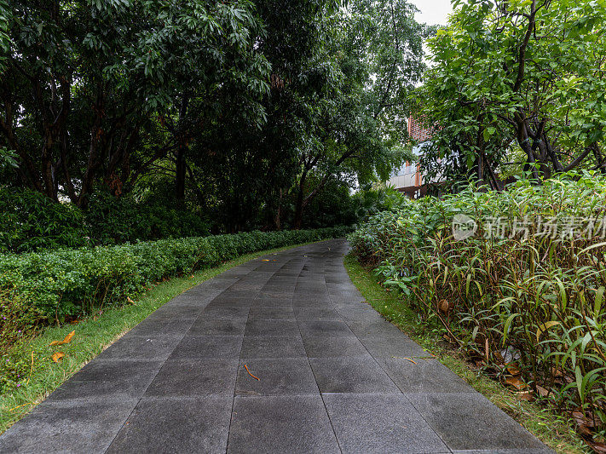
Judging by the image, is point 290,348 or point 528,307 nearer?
point 528,307

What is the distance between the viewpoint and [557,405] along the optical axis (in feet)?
6.28

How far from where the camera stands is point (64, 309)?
10.8ft

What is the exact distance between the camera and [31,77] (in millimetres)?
5408

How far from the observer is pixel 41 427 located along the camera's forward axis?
1.69 meters

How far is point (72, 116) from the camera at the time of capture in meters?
7.83

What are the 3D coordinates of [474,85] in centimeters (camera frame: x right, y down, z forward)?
(268, -222, 462)

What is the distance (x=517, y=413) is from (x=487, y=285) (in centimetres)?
107

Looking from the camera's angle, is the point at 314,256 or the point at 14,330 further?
the point at 314,256

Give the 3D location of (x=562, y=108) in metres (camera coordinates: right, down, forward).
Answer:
(3.87, -1.76, 4.40)

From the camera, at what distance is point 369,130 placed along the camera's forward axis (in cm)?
1309

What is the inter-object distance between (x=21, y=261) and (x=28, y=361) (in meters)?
1.26

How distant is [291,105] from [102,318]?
6951 mm

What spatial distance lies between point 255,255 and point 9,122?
693cm

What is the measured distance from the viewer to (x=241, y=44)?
4.85m

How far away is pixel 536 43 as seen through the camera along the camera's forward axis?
15.5 ft

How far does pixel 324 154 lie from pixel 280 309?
12.4m

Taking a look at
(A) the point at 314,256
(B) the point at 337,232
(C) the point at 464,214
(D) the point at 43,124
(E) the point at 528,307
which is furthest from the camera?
(B) the point at 337,232

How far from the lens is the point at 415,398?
2087 mm

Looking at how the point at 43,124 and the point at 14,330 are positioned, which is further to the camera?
the point at 43,124

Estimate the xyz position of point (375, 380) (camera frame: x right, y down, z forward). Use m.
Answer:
(0.57, 1.20, 2.30)

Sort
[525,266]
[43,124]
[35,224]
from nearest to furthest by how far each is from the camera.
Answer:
[525,266], [35,224], [43,124]

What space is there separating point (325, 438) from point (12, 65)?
286 inches
